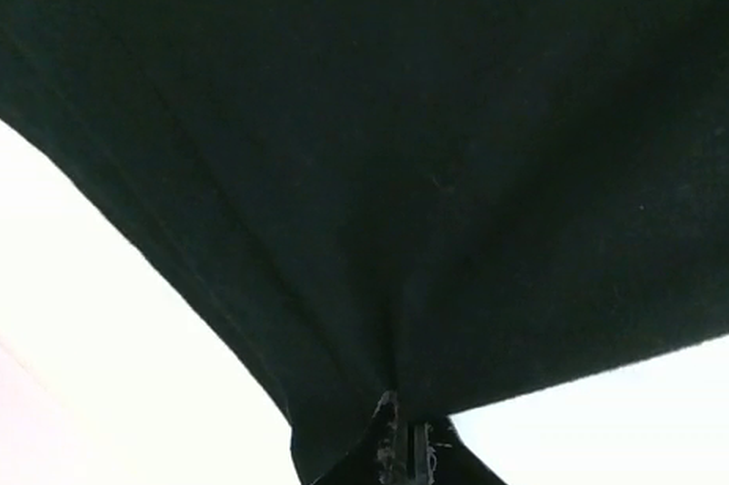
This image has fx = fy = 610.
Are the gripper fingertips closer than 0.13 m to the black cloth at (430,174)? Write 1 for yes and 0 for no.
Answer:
1
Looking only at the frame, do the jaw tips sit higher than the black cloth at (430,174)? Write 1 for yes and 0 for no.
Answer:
0
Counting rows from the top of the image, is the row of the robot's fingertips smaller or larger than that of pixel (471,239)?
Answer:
larger
